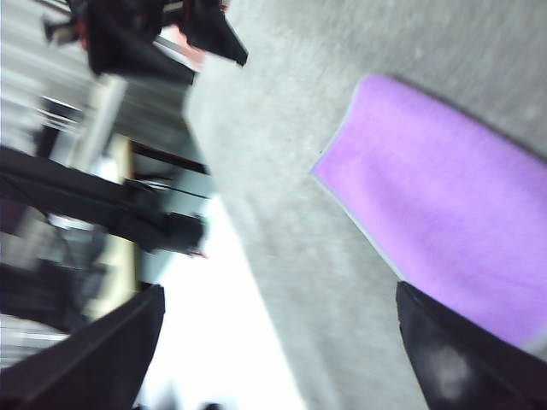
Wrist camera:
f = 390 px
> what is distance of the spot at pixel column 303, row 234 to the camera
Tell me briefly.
The spot at pixel column 303, row 234 lies at roughly 16.0 inches from the camera.
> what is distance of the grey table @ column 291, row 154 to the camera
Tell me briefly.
The grey table @ column 291, row 154 lies at roughly 18.3 inches from the camera.
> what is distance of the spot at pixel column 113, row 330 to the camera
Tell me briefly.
The spot at pixel column 113, row 330 lies at roughly 3.6 inches from the camera.
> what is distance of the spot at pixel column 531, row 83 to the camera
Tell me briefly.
The spot at pixel column 531, row 83 lies at roughly 10.0 inches from the camera.
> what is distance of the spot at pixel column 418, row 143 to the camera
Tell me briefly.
The spot at pixel column 418, row 143 lies at roughly 11.9 inches from the camera.
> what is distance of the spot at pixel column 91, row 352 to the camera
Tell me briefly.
The spot at pixel column 91, row 352 lies at roughly 3.3 inches from the camera.
